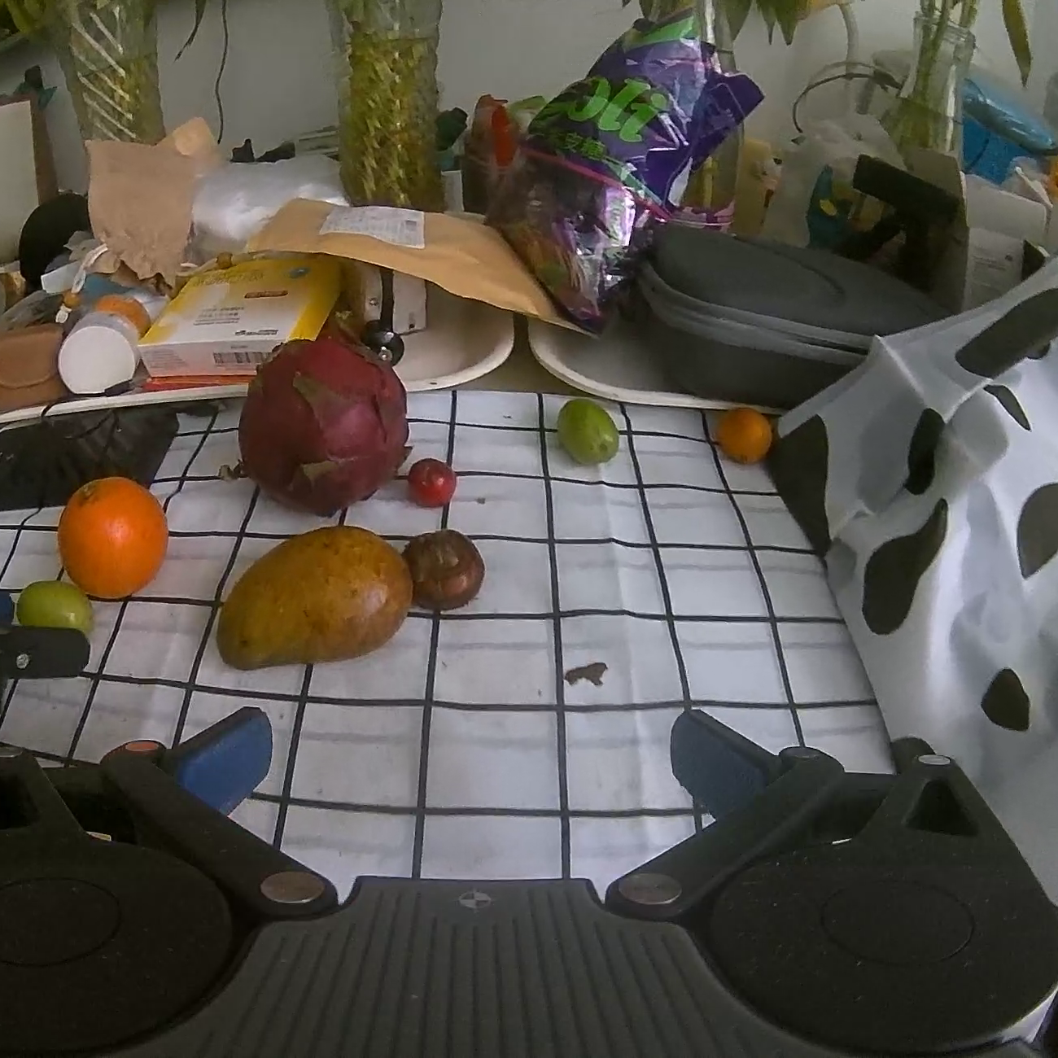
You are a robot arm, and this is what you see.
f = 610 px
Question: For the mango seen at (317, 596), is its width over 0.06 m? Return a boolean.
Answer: False

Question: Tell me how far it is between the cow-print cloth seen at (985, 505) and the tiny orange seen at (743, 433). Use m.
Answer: 0.132 m.

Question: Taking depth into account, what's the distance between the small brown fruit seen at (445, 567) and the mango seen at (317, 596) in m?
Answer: 0.051 m.

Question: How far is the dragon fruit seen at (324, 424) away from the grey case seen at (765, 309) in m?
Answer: 0.216 m.

